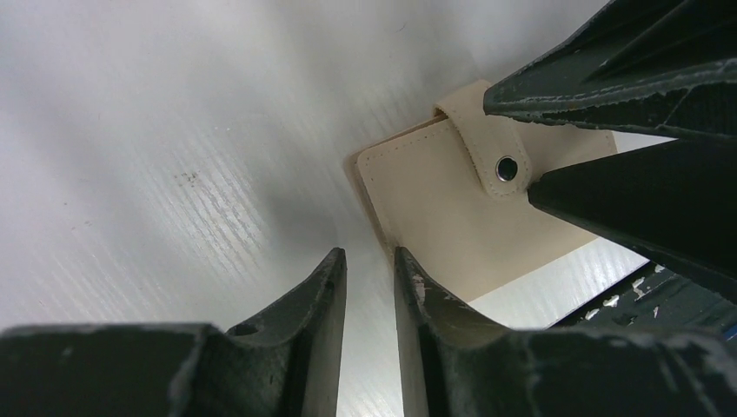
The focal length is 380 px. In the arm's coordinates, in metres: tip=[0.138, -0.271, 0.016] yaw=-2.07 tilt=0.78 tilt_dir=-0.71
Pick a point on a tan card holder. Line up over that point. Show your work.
Tan card holder: pixel (454, 213)
Going straight down, the gripper lands at: (365, 251)
Error right in the image ≈ 0.033 m
Error up in the image ≈ 0.017 m
Image right, in the arm's axes = (cos(yaw), sin(yaw)) = (cos(-2.07), sin(-2.07)) = (-0.479, -0.878)
Image up, in the arm's axes = (-sin(yaw), cos(yaw)) = (0.878, -0.479)
Move = error right × image right + error up × image up = 0.033 × (-0.479, -0.878) + 0.017 × (0.878, -0.479) = (-0.001, -0.037) m
Goal = tip + move = (0.138, -0.271) + (-0.001, -0.037) = (0.137, -0.308) m
Distance to move = √((-0.001)² + (-0.037)²) = 0.037 m
Lined up before the move (within 0.02 m)? 0.037 ≥ 0.02, so no
